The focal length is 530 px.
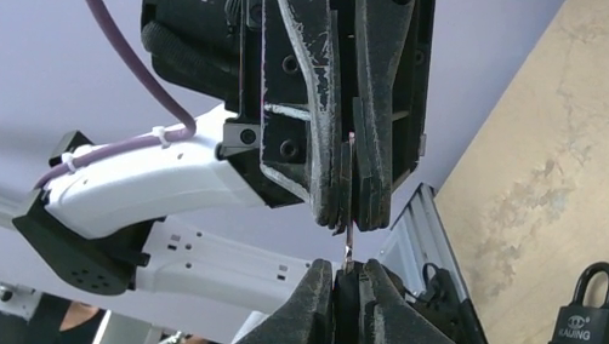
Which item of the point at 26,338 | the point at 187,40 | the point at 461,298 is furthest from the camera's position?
the point at 26,338

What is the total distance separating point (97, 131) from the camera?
2.520 feet

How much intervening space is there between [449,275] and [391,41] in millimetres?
518

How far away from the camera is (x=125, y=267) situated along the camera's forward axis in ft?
1.560

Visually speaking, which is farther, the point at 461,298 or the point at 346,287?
the point at 461,298

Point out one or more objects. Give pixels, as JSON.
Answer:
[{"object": "thin key", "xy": [348, 240]}]

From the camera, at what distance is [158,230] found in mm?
497

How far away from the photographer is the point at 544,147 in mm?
554

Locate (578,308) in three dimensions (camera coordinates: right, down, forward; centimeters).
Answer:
(21.3, 10.6, 38.5)

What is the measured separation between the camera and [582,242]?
44.2cm

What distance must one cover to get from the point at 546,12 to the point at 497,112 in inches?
5.45

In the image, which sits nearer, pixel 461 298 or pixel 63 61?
pixel 461 298

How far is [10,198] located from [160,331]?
0.544 metres

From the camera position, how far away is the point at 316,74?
0.147m

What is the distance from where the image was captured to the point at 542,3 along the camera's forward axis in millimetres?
661

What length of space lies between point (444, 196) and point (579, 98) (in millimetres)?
251

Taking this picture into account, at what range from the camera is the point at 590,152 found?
1.574 feet

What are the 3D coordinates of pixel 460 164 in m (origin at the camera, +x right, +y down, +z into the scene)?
(0.218, -0.011, 0.724)
